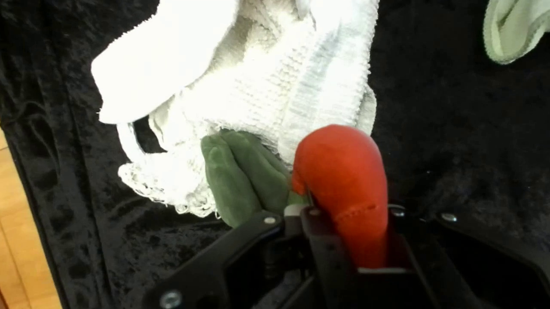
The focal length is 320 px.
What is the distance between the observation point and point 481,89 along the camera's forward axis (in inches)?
9.33

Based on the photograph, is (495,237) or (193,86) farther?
(193,86)

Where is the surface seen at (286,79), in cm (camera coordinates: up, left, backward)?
(4.9, -0.6, -20.1)

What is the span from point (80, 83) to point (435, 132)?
30.9 centimetres

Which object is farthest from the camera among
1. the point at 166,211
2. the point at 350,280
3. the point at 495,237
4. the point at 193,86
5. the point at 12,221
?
the point at 12,221

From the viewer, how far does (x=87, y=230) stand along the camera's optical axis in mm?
298

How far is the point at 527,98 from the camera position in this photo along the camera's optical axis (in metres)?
0.232

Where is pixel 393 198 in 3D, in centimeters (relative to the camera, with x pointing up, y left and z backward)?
(-3.4, -9.3, -25.2)

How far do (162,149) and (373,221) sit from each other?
0.686ft

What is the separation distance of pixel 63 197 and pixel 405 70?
32.4cm

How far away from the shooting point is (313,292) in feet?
0.276

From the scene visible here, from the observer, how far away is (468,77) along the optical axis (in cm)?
23.8

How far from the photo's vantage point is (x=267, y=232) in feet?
0.378

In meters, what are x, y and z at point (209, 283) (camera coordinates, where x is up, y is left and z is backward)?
(-0.036, 0.019, -0.088)

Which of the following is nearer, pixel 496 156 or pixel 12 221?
pixel 496 156

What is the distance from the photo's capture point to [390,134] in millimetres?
251

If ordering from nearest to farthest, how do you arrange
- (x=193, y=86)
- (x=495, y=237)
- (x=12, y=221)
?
(x=495, y=237)
(x=193, y=86)
(x=12, y=221)

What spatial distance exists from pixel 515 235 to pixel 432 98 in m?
0.122

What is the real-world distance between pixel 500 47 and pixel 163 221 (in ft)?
0.962

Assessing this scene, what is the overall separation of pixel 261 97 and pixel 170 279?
14.1 cm

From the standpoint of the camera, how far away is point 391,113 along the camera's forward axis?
0.817ft

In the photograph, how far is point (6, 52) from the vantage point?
295 millimetres

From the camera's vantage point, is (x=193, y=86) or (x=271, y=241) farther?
(x=193, y=86)
